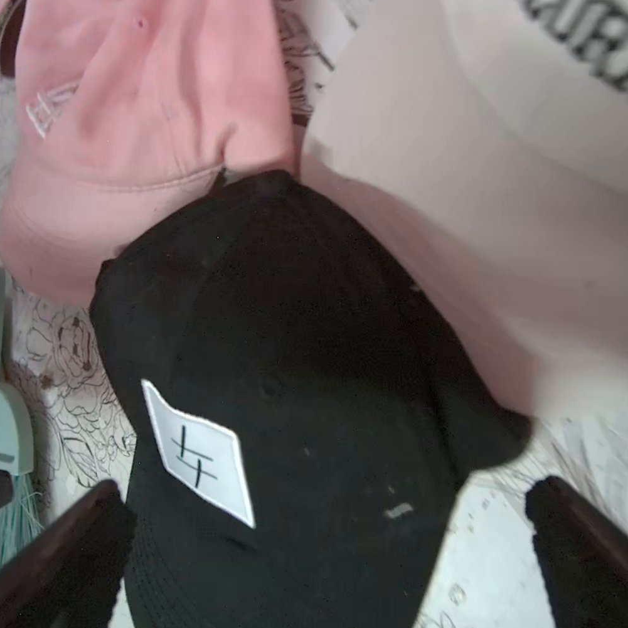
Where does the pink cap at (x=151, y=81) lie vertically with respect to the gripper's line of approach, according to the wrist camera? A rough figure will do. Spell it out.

up by seven centimetres

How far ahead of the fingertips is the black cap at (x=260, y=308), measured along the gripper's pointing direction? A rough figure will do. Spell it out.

six centimetres

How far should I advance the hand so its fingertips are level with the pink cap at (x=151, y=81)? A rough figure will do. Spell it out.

fifteen centimetres

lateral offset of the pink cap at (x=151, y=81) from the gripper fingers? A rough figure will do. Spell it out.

left by eight centimetres

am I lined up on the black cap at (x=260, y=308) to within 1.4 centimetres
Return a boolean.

false

